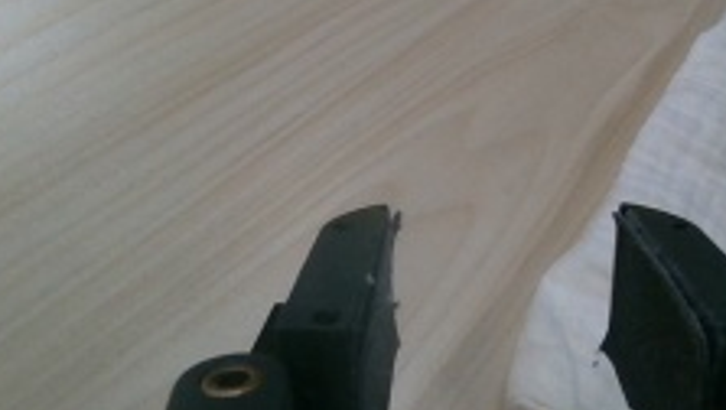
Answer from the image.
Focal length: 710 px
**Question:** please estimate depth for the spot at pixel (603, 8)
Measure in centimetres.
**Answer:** Approximately 26.4 cm

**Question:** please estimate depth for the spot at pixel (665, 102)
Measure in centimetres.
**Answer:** Approximately 21.3 cm

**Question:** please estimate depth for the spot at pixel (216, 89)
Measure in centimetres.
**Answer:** Approximately 21.6 cm

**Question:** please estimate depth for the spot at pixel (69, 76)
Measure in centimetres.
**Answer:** Approximately 21.3 cm

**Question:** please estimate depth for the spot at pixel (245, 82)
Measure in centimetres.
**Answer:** Approximately 21.9 cm

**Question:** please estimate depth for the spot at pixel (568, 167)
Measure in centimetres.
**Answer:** Approximately 21.3 cm

